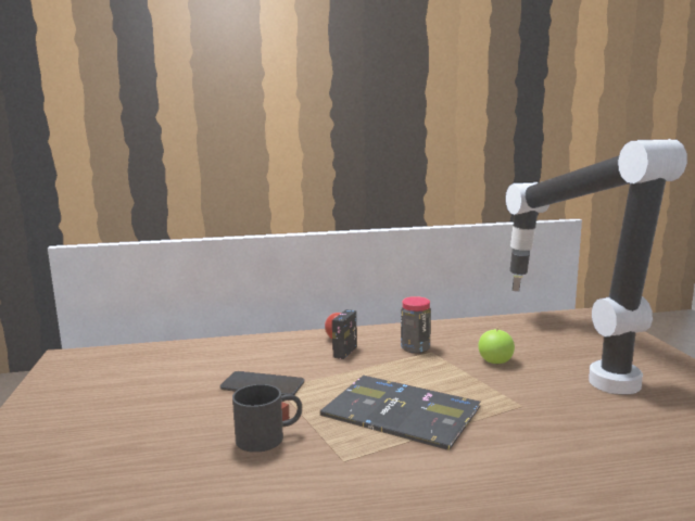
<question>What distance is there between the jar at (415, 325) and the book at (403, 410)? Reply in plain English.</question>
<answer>0.288 m</answer>
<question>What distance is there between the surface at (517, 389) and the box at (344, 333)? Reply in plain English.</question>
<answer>0.380 m</answer>
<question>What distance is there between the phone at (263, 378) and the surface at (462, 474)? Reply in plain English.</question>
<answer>0.475 m</answer>
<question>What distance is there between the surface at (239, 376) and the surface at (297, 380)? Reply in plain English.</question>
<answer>0.123 m</answer>
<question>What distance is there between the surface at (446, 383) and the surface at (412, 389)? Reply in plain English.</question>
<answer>0.085 m</answer>
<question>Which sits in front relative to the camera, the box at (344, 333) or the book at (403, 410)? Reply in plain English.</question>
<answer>The book is closer to the camera.</answer>
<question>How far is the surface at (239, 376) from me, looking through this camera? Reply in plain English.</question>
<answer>The depth is 1.227 m.</answer>
